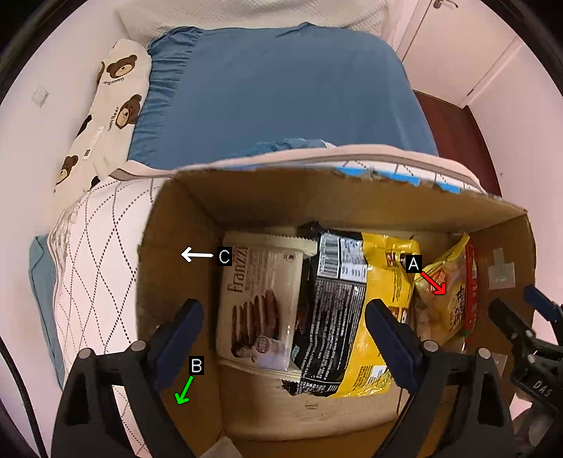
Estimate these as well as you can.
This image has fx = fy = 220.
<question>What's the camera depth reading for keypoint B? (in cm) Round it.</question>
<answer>approx. 10 cm</answer>
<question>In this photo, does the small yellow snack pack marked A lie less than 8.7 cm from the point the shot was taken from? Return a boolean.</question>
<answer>false</answer>
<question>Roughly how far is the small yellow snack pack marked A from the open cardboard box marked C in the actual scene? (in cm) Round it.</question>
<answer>approx. 22 cm</answer>
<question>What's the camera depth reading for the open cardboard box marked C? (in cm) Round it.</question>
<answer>approx. 13 cm</answer>
